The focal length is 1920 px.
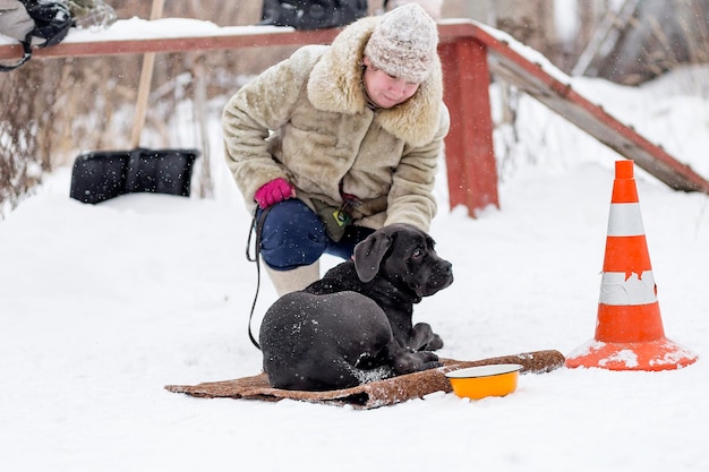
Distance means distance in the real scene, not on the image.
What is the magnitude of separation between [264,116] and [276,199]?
0.39 metres

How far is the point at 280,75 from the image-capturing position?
27.6ft

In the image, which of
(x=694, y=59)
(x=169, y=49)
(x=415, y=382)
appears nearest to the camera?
(x=415, y=382)

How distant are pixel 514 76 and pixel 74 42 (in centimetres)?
336

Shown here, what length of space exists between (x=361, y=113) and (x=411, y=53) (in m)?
0.72

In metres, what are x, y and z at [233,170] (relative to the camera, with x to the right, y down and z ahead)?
(-0.54, -0.30, 8.63)

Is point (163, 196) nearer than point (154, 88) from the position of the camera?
Yes

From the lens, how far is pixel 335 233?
28.9 feet

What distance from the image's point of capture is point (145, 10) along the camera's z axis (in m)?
18.0

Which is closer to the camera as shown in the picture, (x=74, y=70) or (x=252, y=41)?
(x=252, y=41)

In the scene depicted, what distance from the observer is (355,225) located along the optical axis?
8.91 m

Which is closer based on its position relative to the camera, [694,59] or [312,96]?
[312,96]

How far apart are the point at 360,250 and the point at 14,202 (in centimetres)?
655

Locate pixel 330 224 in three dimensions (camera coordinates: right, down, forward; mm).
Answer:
(-111, -52, 8734)

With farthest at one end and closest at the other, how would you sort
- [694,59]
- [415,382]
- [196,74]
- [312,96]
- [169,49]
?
[694,59] → [196,74] → [169,49] → [312,96] → [415,382]

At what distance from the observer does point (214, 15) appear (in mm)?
23828

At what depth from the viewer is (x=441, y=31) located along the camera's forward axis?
41.9 ft

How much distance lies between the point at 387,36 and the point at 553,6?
23.7m

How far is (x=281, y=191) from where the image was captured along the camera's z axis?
8375 mm

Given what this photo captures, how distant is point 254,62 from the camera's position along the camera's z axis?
27.6 meters

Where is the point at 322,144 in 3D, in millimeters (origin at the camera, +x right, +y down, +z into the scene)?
(-142, -402, 8422)

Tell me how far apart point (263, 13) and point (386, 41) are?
6300 millimetres

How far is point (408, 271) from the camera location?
7.53 m
